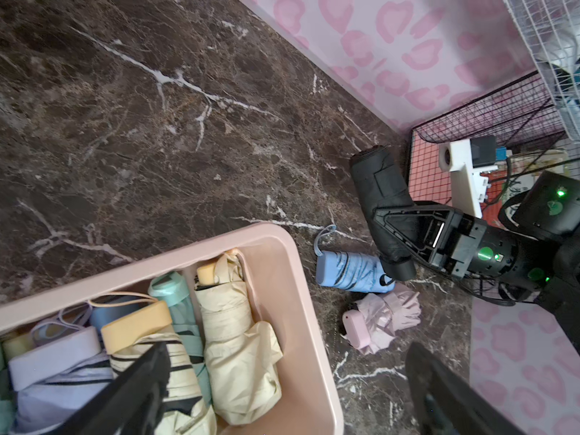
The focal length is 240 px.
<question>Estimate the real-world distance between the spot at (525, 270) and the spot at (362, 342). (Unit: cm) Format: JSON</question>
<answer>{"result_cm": 22.3}</answer>
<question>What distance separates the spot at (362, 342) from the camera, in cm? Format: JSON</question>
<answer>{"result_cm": 38.1}</answer>
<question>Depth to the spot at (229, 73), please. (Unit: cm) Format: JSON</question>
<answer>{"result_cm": 37.4}</answer>
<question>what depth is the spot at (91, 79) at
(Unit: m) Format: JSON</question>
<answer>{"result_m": 0.282}</answer>
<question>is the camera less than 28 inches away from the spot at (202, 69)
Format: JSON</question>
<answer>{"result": true}</answer>
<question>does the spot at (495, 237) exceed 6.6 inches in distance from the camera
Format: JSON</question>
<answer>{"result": true}</answer>
